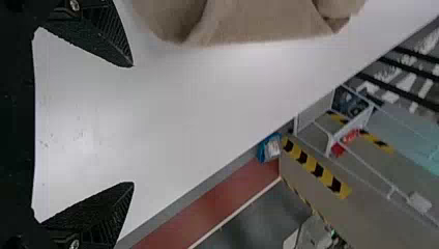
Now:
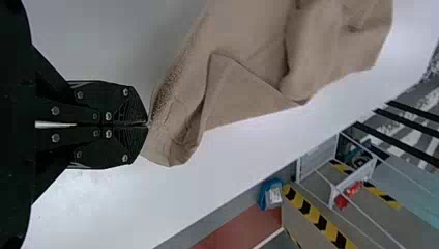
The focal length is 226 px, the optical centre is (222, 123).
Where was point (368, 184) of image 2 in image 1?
[363, 131]
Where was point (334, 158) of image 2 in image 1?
[331, 108]
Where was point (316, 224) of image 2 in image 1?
[313, 172]
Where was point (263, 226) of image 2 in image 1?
[262, 177]
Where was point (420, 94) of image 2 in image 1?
[421, 37]
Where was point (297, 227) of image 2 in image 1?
[294, 176]
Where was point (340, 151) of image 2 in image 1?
[336, 101]
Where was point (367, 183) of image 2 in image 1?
[362, 130]
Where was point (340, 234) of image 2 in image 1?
[335, 180]
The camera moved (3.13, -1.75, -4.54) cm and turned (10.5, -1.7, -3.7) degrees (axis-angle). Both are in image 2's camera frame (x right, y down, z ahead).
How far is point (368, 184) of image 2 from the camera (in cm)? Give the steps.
Same point in image 1: (363, 131)
Lens distortion: small
With the camera's turn undone = (363, 131) rotated by (-10.5, 1.7, 3.7) degrees = (374, 184)
Disparity in x = 374 - 368 = 6 px, too small to triangulate
Depth ≈ 219.9 cm
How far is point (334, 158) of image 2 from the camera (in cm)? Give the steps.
Same point in image 1: (331, 108)
Lens distortion: small
With the camera's turn undone = (331, 108) rotated by (-10.5, 1.7, 3.7) degrees = (340, 157)
Disparity in x = 340 - 334 = 6 px, too small to triangulate
Depth ≈ 246.8 cm
